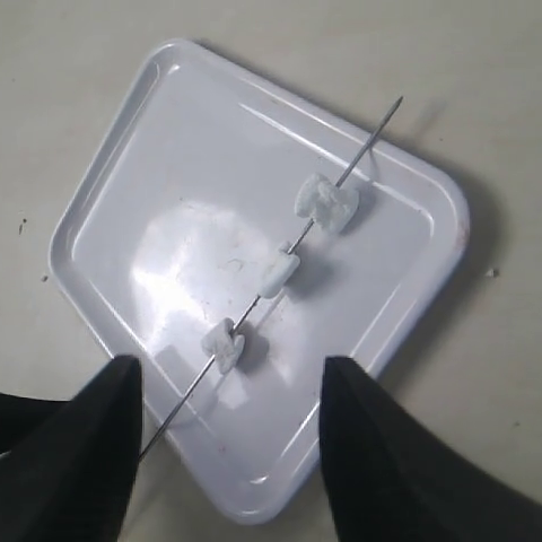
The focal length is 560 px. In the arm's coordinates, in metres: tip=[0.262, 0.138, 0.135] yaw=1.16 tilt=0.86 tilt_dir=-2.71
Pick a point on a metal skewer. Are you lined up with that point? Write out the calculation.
Metal skewer: pixel (374, 138)
Going straight down, the gripper lands at: (462, 376)
Gap right in the image ~ -0.034 m
Gap up in the image ~ 0.111 m
Image right, in the arm's axes = (cos(yaw), sin(yaw)) = (cos(1.16), sin(1.16)) = (0.399, 0.917)
Image up, in the arm's axes = (-sin(yaw), cos(yaw)) = (-0.917, 0.399)
Move = gap right * image right + gap up * image up = -0.034 * (0.399, 0.917) + 0.111 * (-0.917, 0.399) = (-0.115, 0.013) m
Goal = tip + move = (0.262, 0.138) + (-0.115, 0.013) = (0.147, 0.151) m
Distance to move = sqrt((-0.115)**2 + 0.013**2) = 0.116 m
Lined up (within 0.02 m)? 0.116 >= 0.02, so no
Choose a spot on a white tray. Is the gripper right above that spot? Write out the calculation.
White tray: pixel (177, 213)
Going straight down, the gripper lands at: (462, 376)
Gap right in the image ~ -0.170 m
Gap up in the image ~ 0.092 m
Image right, in the arm's axes = (cos(yaw), sin(yaw)) = (cos(1.16), sin(1.16)) = (0.399, 0.917)
Image up, in the arm's axes = (-sin(yaw), cos(yaw)) = (-0.917, 0.399)
Move = gap right * image right + gap up * image up = -0.170 * (0.399, 0.917) + 0.092 * (-0.917, 0.399) = (-0.152, -0.119) m
Goal = tip + move = (0.262, 0.138) + (-0.152, -0.119) = (0.110, 0.019) m
Distance to move = sqrt((-0.152)**2 + (-0.119)**2) = 0.193 m
Lined up (within 0.02 m)? 0.193 >= 0.02, so no
